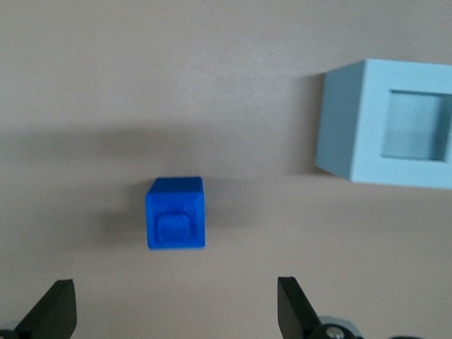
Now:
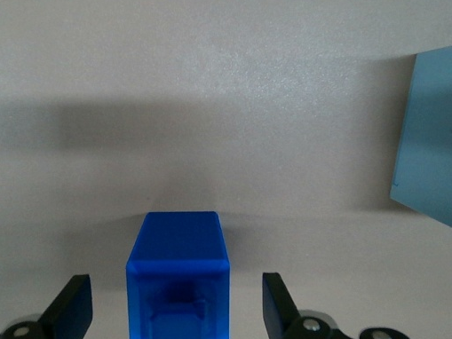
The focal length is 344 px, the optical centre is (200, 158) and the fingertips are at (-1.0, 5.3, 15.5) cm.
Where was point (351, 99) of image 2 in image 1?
[285, 101]
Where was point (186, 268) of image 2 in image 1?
[179, 195]
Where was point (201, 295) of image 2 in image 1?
[187, 210]
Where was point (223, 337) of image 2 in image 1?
[201, 238]
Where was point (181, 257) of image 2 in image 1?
[176, 191]
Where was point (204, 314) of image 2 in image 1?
[189, 218]
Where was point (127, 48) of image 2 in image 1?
[142, 72]
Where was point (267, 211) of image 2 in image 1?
[234, 176]
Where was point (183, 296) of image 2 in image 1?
[177, 211]
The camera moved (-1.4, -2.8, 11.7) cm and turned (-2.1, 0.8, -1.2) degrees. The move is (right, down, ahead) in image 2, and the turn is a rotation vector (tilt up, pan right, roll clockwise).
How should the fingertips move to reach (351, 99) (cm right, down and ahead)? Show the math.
Same point in image 1: (285, 101)
Lens distortion: small
Without the rotation = (285, 101) rotated by (2.1, -0.8, 1.2) degrees = (282, 90)
Shift in x = 282 - 351 = -69 px
Pixels from centre = 282 - 200 = 82 px
Depth = (focal length * move right - pixels from centre * move ahead) / shift = (344 * (-1.4) - 82 * 11.7) / (-69) = (-481.6 - 959.4) / (-69) = -1441 / (-69) = 20.9 cm
Right of the camera = (x - centre x) * depth / focal length = (351 - 200) * 20.9 / 344 = 9.2 cm
Down from the camera = (y - centre y) * depth / focal length = (99 - 158) * 20.9 / 344 = -3.6 cm
Offset = (right, down, depth) - fingertips = (9.2, -3.6, 20.9) - (-1.0, 5.3, 15.5) = (10.2, -8.9, 5.4) cm
Between the fingers? no
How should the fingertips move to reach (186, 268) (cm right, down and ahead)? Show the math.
Same point in image 1: (179, 195)
Lens distortion: small
Without the rotation = (179, 195) rotated by (2.1, -0.8, 1.2) degrees = (174, 182)
Shift in y = 182 - 268 = -86 px
Pixels from centre = 182 - 158 = 24 px
Depth = (focal length * move down - pixels from centre * move ahead) / shift = (344 * (-2.8) - 24 * 11.7) / (-86) = (-963.2 - 280.8) / (-86) = -1244 / (-86) = 14.5 cm
Right of the camera = (x - centre x) * depth / focal length = (186 - 200) * 14.5 / 344 = -0.6 cm
Down from the camera = (y - centre y) * depth / focal length = (268 - 158) * 14.5 / 344 = 4.6 cm
Offset = (right, down, depth) - fingertips = (-0.6, 4.6, 14.5) - (-1.0, 5.3, 15.5) = (0.4, -0.7, -1.0) cm
Between the fingers? yes
